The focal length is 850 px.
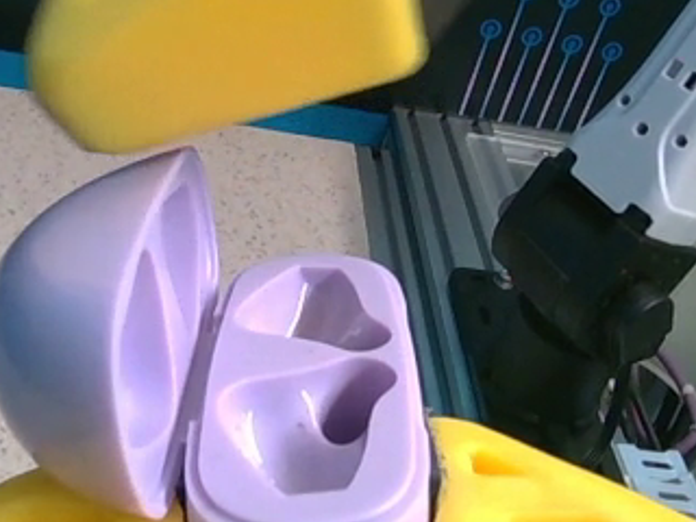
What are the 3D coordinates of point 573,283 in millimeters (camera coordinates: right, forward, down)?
(105, 406, 10)

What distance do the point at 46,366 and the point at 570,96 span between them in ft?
2.39

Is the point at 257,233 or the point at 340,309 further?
the point at 257,233

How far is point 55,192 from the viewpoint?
54.5cm

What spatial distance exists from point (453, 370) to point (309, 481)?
446 millimetres

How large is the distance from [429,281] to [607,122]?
0.20 meters

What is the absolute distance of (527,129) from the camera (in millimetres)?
758

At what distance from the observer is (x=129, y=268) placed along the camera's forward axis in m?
0.07

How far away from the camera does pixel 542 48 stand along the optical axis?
27.92 inches

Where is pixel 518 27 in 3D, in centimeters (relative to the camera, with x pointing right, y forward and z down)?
(14.2, 69.5, -19.5)

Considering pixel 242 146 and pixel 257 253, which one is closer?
pixel 257 253

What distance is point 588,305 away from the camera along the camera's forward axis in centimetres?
40.1

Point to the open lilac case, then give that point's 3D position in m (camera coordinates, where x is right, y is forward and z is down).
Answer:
[307, 477], at (-0.004, 0.075, 0.018)

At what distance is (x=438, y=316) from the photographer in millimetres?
549

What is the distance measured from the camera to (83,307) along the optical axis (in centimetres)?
6.5

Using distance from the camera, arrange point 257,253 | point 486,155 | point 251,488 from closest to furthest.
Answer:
1. point 251,488
2. point 257,253
3. point 486,155

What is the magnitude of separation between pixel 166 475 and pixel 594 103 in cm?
73.4

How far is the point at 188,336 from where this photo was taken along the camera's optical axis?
8.3 cm
